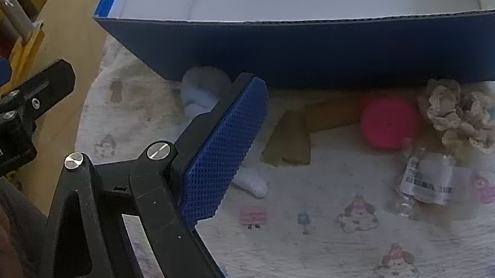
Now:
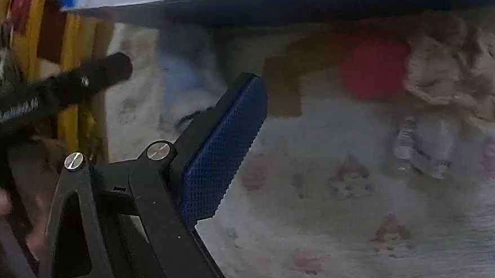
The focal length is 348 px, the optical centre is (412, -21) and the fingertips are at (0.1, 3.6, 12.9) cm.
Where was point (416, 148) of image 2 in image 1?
[419, 183]
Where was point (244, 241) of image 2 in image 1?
out of view
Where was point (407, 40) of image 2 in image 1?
[413, 98]
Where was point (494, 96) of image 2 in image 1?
[485, 130]
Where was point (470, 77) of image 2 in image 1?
[467, 118]
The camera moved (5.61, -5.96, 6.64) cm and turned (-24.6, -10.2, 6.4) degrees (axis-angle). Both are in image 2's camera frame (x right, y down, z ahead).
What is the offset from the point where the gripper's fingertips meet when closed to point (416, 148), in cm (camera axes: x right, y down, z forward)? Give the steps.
Match in image 1: (419, 183)
Lens distortion: too large to triangulate
Depth ~ 19.2 cm
Right of the camera ~ 0.3 cm
Down from the camera ~ 10.2 cm
From the fingertips = (right, down, depth) - fingertips = (0.3, 10.2, 19.2) - (0.1, 3.6, 12.9) = (0.2, 6.6, 6.3) cm
Between the fingers? no
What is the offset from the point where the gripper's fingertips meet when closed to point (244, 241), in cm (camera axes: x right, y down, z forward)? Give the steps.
Match in image 1: out of view, so can't triangulate
Depth ~ 18.8 cm
Right of the camera ~ -12.9 cm
Down from the camera ~ 20.2 cm
From the fingertips = (right, down, depth) - fingertips = (-12.9, 20.2, 18.8) - (0.1, 3.6, 12.9) = (-13.0, 16.6, 5.9) cm
Between the fingers? no
